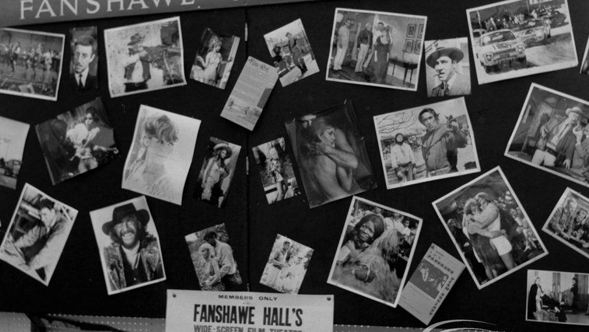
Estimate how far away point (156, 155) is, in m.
1.835
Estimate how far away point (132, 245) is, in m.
1.857
